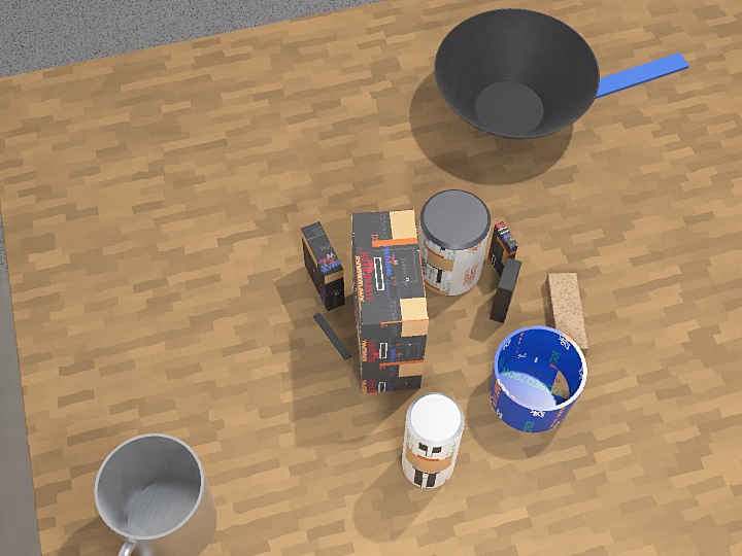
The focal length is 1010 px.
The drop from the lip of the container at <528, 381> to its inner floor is 63 mm.
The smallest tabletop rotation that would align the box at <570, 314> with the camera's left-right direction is 88°.
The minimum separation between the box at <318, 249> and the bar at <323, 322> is 8 mm.
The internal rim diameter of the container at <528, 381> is 85 mm.
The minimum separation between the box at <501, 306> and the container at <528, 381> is 40 mm.
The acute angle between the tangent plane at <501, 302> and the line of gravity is 0°.
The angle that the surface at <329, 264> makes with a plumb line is 90°.
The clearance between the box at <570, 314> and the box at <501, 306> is 38 mm.
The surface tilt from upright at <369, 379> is 0°.
